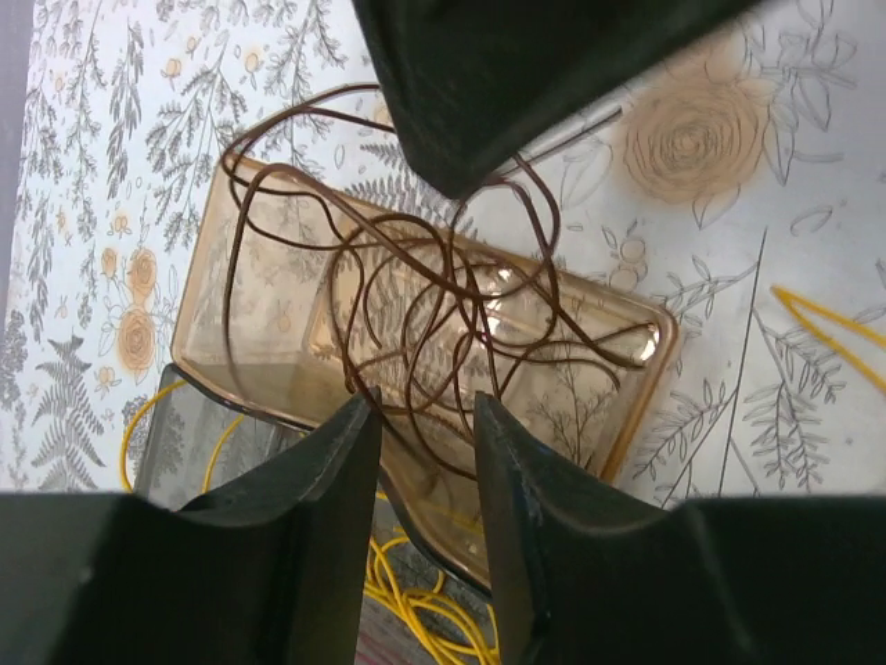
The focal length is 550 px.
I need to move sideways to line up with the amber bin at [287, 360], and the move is 66 mm left.
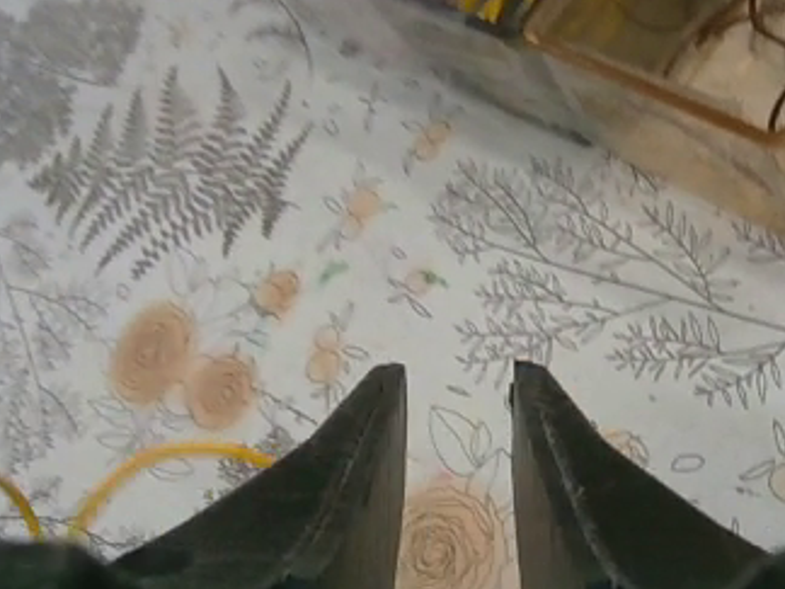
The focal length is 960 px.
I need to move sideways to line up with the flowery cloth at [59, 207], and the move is 179 mm left.
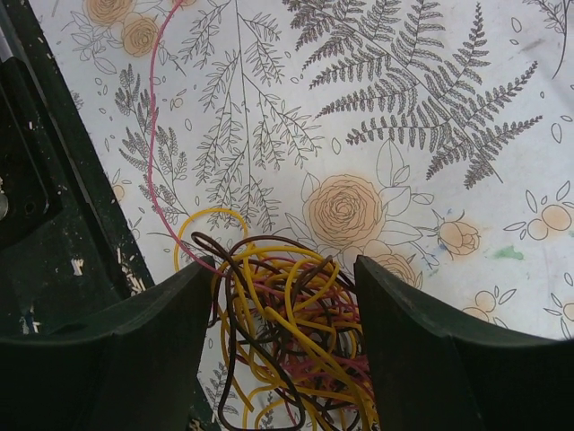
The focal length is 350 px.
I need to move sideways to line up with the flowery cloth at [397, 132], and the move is 59 mm right.
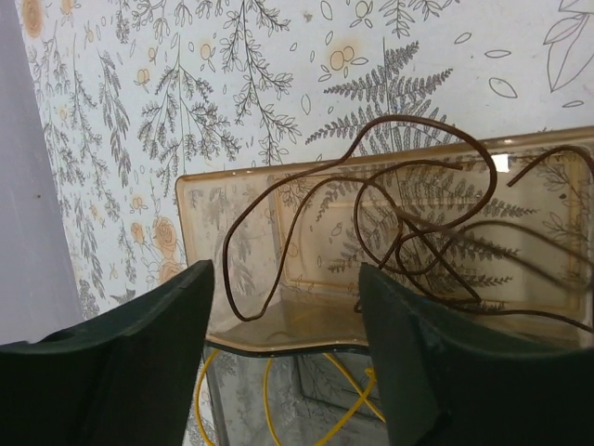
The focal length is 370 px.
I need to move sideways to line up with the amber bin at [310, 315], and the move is 13 mm right.
